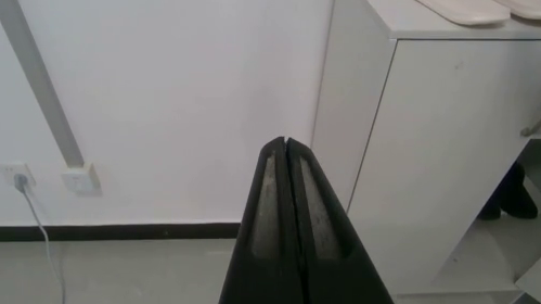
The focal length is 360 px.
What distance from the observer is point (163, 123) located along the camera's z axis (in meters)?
0.905

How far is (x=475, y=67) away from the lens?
0.504 meters

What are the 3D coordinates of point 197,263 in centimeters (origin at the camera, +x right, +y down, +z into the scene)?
(-24.2, 36.8, 115.3)

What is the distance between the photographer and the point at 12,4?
27.10 inches

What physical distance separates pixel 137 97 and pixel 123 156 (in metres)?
0.205

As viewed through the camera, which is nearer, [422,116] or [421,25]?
[421,25]

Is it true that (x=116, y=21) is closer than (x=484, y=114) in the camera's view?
No

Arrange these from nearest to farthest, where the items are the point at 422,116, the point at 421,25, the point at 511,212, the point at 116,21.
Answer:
the point at 421,25 → the point at 422,116 → the point at 116,21 → the point at 511,212

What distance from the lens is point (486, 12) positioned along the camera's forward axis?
1.563ft

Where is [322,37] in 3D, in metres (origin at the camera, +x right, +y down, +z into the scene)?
(0.113, -0.251, 0.792)

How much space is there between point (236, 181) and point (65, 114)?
491mm

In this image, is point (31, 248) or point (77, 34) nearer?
point (77, 34)

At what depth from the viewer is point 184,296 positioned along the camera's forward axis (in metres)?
1.076

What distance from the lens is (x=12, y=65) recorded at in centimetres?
77.1

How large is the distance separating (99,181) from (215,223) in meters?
0.385

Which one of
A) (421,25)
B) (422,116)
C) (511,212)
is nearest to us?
(421,25)

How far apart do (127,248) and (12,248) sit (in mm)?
385

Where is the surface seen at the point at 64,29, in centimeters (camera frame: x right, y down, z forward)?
(-43.4, -25.7, 73.4)

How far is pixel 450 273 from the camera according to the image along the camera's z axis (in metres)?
1.037

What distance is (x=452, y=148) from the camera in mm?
608

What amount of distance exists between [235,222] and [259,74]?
55.1cm

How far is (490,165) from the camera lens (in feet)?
2.138

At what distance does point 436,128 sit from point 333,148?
0.761 ft
